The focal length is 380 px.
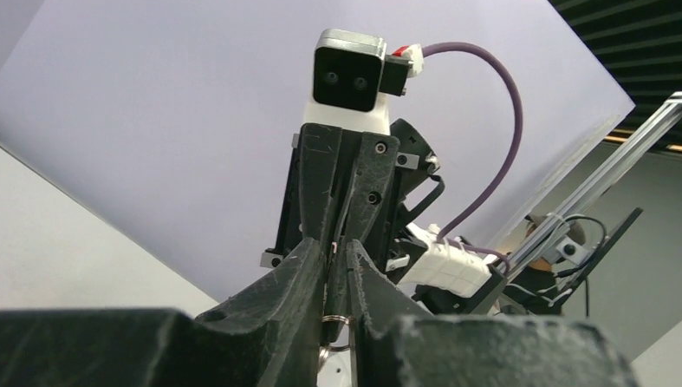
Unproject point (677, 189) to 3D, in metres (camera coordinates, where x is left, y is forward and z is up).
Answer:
(-2.496, 2.718, 0.029)

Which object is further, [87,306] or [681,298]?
[681,298]

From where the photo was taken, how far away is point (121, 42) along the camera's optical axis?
0.726m

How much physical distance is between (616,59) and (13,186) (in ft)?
12.006

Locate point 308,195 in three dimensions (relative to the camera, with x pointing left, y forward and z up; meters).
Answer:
(0.017, 0.204, -0.001)

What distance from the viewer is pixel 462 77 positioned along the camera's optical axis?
0.794m

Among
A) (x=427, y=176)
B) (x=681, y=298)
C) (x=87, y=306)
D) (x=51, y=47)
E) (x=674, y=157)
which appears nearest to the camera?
(x=427, y=176)

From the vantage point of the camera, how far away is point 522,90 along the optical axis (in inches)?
31.88

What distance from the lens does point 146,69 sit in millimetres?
738

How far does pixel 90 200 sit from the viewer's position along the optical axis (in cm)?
78.9

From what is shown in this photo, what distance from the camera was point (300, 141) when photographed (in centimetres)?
22.4

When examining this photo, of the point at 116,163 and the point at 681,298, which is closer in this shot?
the point at 116,163

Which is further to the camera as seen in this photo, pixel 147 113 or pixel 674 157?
pixel 674 157

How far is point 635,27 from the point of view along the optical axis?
8.072 ft

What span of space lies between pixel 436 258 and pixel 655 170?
11.521 feet

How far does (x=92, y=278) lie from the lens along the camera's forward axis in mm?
605

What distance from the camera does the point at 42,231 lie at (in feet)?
2.006

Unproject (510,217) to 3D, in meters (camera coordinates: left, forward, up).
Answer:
(-0.404, 0.881, -0.057)

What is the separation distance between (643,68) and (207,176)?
338.9 cm

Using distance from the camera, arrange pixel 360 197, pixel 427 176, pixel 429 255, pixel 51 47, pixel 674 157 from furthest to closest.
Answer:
pixel 674 157 → pixel 51 47 → pixel 429 255 → pixel 427 176 → pixel 360 197

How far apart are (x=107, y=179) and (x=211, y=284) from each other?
31.2 cm

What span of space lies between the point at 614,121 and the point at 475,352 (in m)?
1.034

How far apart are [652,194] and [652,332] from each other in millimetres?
1125
